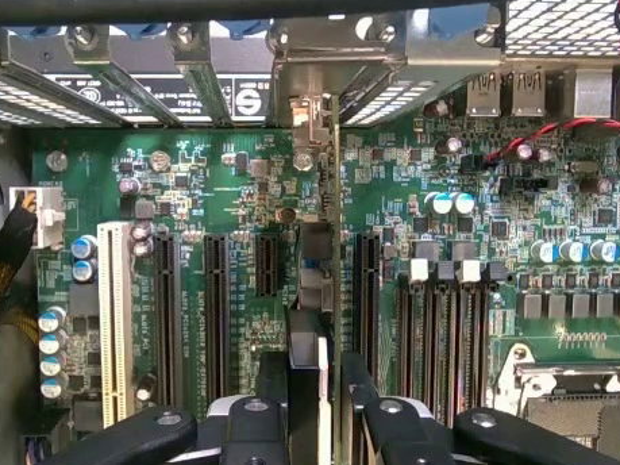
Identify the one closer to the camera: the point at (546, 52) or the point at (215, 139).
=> the point at (546, 52)
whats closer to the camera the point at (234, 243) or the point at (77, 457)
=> the point at (77, 457)
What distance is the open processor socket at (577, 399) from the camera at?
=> approximately 23.7 centimeters
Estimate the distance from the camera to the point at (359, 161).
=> approximately 22.2 centimeters
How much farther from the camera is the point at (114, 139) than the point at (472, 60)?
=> approximately 10.1 centimeters
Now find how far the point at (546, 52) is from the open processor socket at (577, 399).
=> approximately 14.8 centimeters
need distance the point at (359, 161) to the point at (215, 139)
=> approximately 6.0 centimeters
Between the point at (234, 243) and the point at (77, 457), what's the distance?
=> approximately 13.7 centimeters
